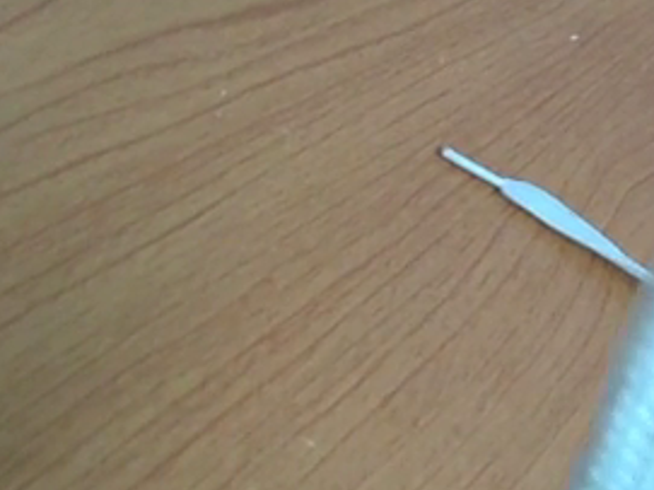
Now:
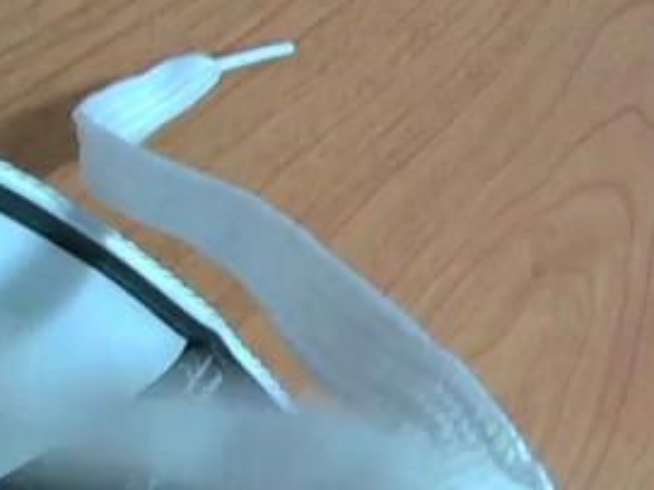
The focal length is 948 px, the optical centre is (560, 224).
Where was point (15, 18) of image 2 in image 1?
[141, 401]
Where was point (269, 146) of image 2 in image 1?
out of view
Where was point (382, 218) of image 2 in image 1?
out of view
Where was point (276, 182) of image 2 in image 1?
out of view
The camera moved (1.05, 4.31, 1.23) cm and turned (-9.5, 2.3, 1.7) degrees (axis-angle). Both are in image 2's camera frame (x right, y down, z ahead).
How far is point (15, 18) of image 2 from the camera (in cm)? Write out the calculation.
Same point in image 1: (141, 401)
Lens distortion: too large to triangulate
Depth ~ 16.6 cm
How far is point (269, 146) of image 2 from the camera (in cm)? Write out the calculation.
Same point in image 1: out of view, so can't triangulate
Depth ~ 18.7 cm
